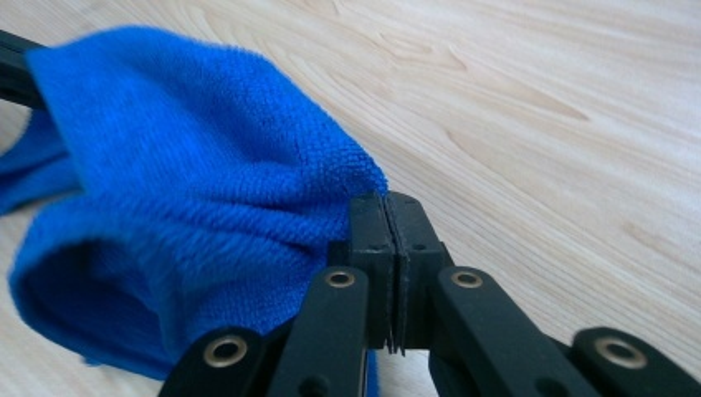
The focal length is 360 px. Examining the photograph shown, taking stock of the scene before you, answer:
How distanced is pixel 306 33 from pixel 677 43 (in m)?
0.227

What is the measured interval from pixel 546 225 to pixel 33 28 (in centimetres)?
36.6

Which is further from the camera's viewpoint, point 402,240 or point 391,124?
point 391,124

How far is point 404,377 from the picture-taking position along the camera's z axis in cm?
13.3

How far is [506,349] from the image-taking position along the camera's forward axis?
52 mm

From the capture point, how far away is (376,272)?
3.10 inches

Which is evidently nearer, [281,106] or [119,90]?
[281,106]

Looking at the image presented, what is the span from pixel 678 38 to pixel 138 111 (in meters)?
0.297

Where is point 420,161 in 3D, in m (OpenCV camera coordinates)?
(0.036, -0.019, 0.183)

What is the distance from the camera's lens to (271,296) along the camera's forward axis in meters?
0.113

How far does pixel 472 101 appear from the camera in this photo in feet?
0.658

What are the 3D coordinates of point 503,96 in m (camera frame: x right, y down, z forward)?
(0.086, -0.057, 0.201)

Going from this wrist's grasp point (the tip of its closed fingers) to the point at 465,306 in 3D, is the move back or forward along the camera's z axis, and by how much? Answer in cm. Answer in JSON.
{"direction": "back", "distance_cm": 5.1}

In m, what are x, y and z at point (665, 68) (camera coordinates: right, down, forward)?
(0.181, -0.074, 0.204)

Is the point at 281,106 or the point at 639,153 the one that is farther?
the point at 639,153

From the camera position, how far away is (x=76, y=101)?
13.6cm

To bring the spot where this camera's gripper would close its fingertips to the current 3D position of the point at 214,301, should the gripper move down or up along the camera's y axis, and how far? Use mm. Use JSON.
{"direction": "down", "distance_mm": 25}

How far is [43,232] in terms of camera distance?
0.299 ft

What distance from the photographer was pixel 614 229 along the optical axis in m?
0.158

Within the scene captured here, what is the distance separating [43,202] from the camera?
18.5cm

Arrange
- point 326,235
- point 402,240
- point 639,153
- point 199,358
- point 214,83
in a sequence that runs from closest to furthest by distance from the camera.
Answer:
1. point 199,358
2. point 402,240
3. point 326,235
4. point 214,83
5. point 639,153

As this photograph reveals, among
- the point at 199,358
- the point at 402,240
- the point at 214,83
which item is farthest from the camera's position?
the point at 214,83

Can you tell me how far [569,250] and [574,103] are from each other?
0.090 metres

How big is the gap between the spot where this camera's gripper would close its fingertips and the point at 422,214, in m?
0.020

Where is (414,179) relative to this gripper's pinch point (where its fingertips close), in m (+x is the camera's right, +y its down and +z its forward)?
(0.023, -0.016, 0.065)

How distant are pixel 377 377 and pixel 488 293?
85mm

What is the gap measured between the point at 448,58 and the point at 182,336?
0.203 m
